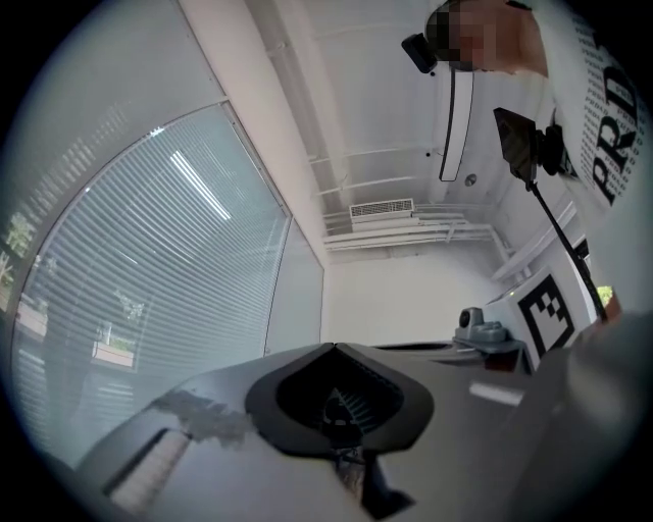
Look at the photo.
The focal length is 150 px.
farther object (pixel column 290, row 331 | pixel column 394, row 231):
pixel column 394, row 231
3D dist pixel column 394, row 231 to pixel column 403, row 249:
0.56 meters
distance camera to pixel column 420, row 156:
1.76 meters
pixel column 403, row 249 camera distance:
2.60 meters
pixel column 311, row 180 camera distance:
2.13 meters
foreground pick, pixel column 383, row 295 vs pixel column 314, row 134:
pixel column 314, row 134
